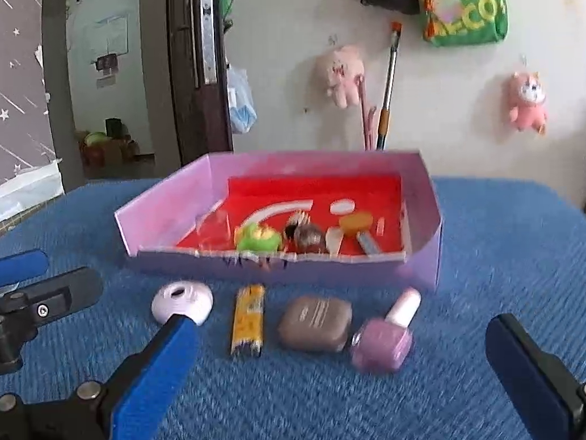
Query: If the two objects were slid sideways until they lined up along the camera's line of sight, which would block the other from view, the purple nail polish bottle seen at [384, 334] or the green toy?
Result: the purple nail polish bottle
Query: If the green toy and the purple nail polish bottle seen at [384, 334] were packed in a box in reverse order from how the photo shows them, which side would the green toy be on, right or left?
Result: right
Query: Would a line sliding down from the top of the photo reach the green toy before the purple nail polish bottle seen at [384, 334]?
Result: yes
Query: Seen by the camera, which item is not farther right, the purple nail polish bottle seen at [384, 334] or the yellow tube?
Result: the yellow tube
